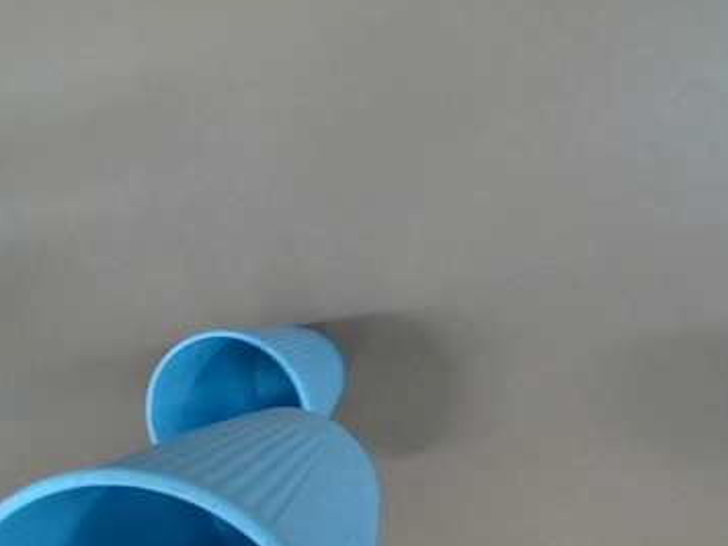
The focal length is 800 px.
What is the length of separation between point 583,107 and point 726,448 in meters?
0.198

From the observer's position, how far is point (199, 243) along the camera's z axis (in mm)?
480

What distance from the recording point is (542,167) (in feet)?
1.402

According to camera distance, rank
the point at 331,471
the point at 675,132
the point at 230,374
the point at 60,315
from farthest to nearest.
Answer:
the point at 60,315 > the point at 230,374 > the point at 675,132 > the point at 331,471

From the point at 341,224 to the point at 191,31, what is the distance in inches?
5.44

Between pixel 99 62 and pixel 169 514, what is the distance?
337mm

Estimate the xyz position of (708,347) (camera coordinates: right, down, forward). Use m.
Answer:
(0.184, 0.040, 0.413)

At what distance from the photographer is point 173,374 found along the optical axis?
388 mm

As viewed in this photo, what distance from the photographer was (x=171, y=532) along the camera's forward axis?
0.227m

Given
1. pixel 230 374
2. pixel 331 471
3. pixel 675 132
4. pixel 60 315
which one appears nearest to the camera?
pixel 331 471

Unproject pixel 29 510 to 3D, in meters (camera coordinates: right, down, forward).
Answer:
(-0.072, 0.051, 0.168)

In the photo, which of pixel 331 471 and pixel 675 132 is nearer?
pixel 331 471

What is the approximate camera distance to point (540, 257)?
432 millimetres

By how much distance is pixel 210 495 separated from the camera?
14.4cm

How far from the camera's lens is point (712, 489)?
41.9cm

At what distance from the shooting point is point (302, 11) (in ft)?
1.483

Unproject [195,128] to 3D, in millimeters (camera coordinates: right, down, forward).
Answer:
(-97, -82, 474)

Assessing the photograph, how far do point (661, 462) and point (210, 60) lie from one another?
0.339 meters

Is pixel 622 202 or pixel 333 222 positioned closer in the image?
pixel 622 202

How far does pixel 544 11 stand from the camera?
42.1 centimetres

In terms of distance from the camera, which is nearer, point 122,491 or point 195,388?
point 122,491

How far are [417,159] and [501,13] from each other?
3.38 inches

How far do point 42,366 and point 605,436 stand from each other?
35.4cm
